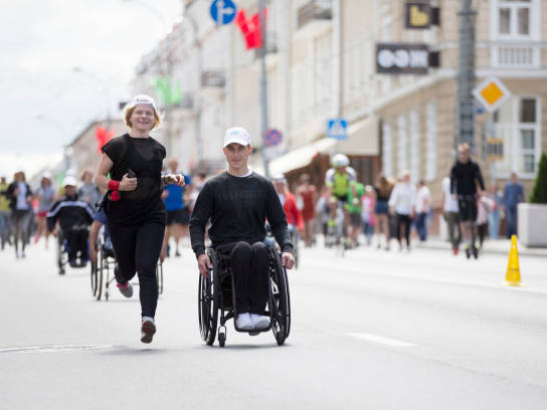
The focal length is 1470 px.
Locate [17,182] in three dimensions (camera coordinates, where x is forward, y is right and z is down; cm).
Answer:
(2890, -505, -45)

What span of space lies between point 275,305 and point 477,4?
30474 mm

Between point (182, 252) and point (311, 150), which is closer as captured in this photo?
point (182, 252)

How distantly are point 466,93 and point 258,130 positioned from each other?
129ft

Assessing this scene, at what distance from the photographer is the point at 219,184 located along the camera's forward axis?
385 inches

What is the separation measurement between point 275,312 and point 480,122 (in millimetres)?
29061

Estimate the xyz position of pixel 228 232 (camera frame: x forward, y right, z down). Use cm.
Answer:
(976, -30, 18)

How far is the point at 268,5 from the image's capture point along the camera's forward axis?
214 feet

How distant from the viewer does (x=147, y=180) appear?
10.2 meters

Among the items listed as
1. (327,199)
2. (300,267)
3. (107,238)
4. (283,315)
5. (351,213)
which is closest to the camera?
(283,315)

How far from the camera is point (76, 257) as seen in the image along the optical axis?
65.1ft

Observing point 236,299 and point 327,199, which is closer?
point 236,299

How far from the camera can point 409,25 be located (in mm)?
37361

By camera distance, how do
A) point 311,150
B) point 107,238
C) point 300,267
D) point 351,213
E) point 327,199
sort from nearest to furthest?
point 107,238, point 300,267, point 351,213, point 327,199, point 311,150

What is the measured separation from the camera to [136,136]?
10.3m

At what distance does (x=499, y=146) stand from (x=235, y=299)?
1941 cm

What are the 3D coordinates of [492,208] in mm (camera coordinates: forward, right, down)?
(30804, 4595, 74)

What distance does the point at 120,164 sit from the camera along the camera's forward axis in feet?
33.6

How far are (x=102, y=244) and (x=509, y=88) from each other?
25.7m

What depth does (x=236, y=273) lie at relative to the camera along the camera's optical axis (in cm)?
959

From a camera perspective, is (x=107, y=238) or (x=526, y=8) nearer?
(x=107, y=238)

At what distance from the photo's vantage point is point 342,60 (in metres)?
52.2

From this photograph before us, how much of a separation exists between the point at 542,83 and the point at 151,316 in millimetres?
30267
